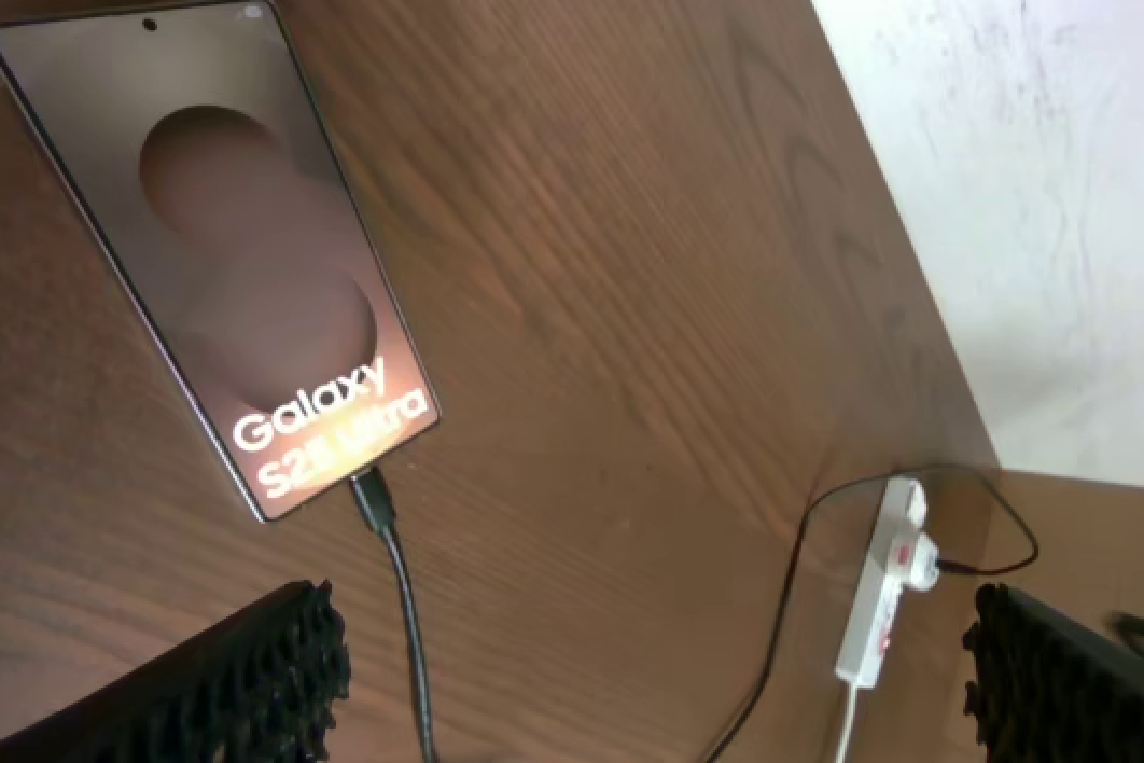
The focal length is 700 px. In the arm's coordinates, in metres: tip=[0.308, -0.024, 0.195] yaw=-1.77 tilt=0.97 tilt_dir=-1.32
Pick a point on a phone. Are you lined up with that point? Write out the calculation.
Phone: at (162, 93)
Where the gripper would land if it went straight down: (146, 443)
Error right in the image: about 0.005 m
Error up in the image: about 0.106 m
Image right, in the arm's axes = (cos(yaw), sin(yaw)) = (cos(-1.77), sin(-1.77)) = (-0.198, -0.980)
Image up, in the arm's axes = (-sin(yaw), cos(yaw)) = (0.980, -0.198)
Move = error right * image right + error up * image up = 0.005 * (-0.198, -0.980) + 0.106 * (0.980, -0.198) = (0.103, -0.026) m
New position = tip + move = (0.308, -0.024) + (0.103, -0.026) = (0.411, -0.050) m
Length of the move = sqrt(0.103^2 + (-0.026)^2) = 0.106 m
Lined up (within 0.02 m)? 0.106 >= 0.02, so no
